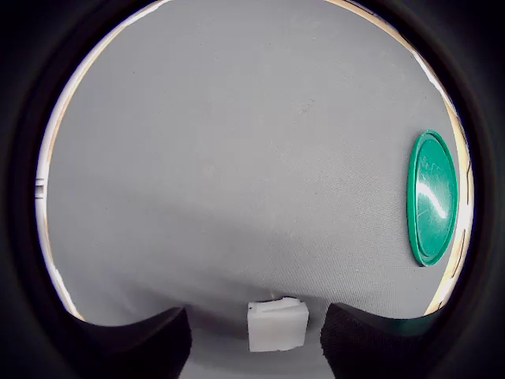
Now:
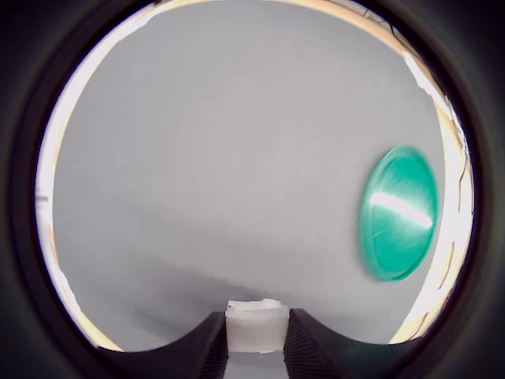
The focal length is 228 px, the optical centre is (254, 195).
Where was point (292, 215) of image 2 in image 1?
[347, 193]
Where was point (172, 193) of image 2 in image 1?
[202, 165]
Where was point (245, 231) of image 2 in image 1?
[296, 212]
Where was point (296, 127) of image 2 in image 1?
[344, 99]
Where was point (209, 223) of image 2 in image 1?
[251, 202]
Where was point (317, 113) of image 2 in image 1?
[361, 89]
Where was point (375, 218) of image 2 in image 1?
[419, 198]
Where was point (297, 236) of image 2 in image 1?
[352, 217]
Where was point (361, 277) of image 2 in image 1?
[404, 262]
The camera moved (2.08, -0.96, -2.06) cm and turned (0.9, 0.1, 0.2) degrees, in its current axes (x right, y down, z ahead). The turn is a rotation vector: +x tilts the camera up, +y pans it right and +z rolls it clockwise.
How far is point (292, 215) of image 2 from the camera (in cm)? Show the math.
Match in image 1: (347, 193)
Lens distortion: too large to triangulate
Depth by eye ≈ 10.8 cm
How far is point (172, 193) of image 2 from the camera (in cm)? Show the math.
Match in image 1: (202, 165)
Lens distortion: too large to triangulate
Depth by eye ≈ 10.8 cm
